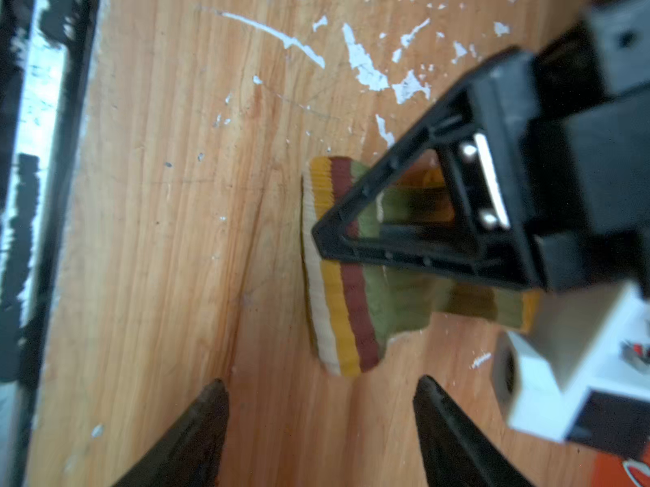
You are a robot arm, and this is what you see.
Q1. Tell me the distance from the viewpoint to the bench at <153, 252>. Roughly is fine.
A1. 11 centimeters from the camera.

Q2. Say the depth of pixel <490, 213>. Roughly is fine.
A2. Pixel <490, 213> sits about 8 centimeters away.

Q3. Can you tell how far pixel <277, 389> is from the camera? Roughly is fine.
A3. The camera is 15 centimeters from pixel <277, 389>.

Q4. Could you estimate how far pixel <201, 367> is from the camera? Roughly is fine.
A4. Roughly 13 centimeters from the viewpoint.

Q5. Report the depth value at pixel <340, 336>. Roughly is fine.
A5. Close to 13 centimeters.

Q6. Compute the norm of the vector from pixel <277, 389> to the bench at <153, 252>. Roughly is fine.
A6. About 9 centimeters.

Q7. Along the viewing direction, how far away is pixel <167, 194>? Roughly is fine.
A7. Pixel <167, 194> sits about 11 centimeters away.

